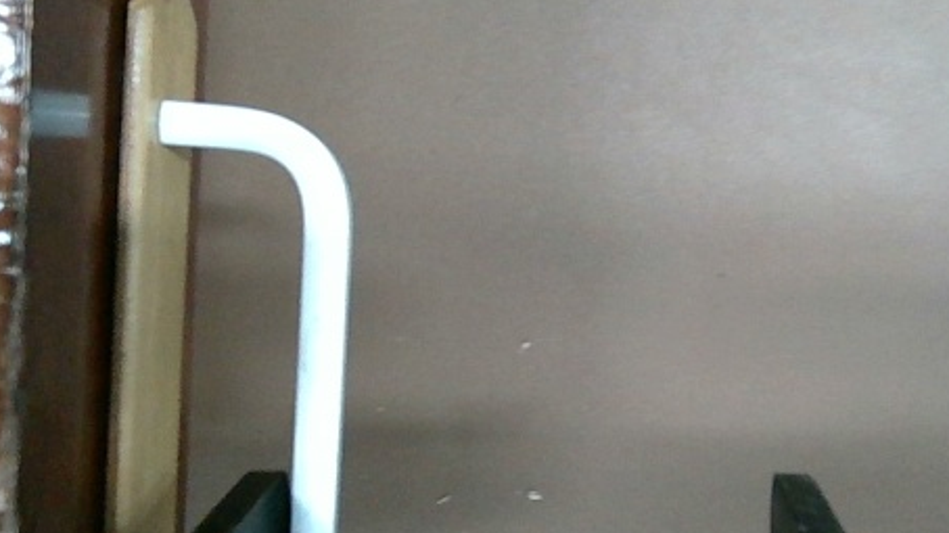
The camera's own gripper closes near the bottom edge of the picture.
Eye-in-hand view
whats the distance to the handle bar at (x=320, y=339) from the gripper fingers
Tell me briefly. -> 2.4 in in a straight line.
